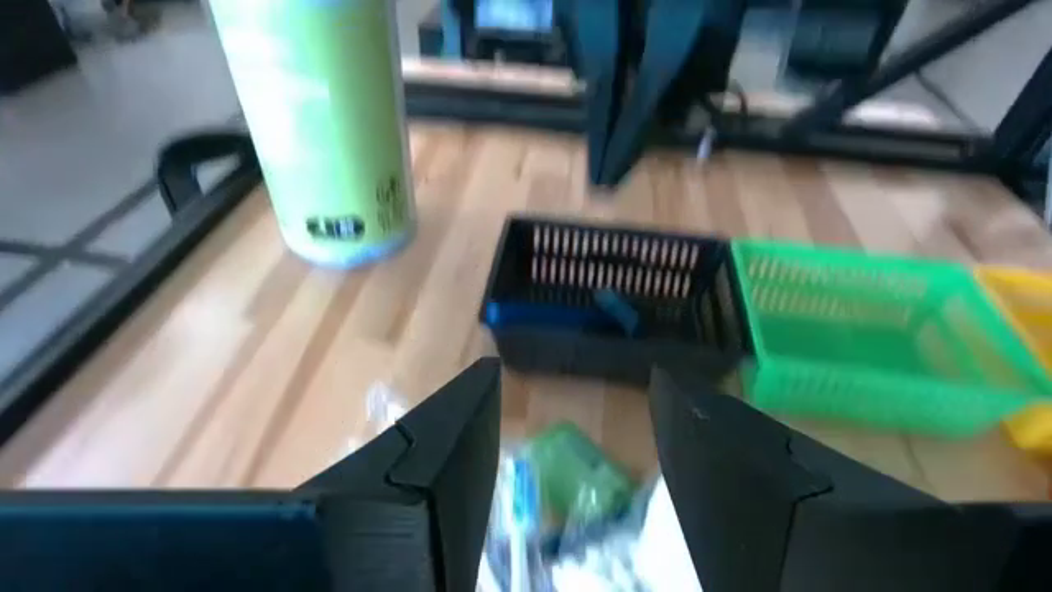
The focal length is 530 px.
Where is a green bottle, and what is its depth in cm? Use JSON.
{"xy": [313, 48], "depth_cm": 30.0}
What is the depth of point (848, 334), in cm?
37.2
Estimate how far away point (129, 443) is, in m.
0.289
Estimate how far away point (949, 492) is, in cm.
28.8
